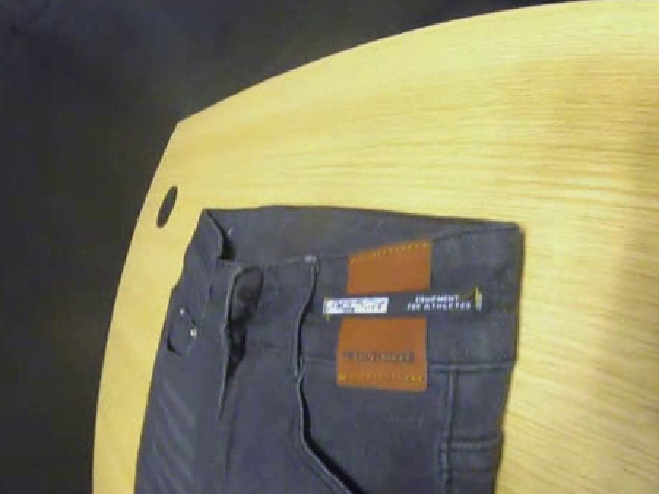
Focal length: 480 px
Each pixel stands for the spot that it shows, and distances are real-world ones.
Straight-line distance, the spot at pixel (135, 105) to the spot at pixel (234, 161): 29.9 centimetres.
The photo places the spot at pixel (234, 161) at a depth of 39.5 centimetres.
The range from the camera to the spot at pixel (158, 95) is 59.8 centimetres.
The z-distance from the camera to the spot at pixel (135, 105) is 57.9 centimetres.
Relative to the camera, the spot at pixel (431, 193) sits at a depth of 20.0 centimetres.
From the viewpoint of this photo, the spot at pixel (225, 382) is 26.7 centimetres away.
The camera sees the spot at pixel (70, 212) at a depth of 54.2 centimetres.
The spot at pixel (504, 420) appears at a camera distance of 13.4 centimetres.
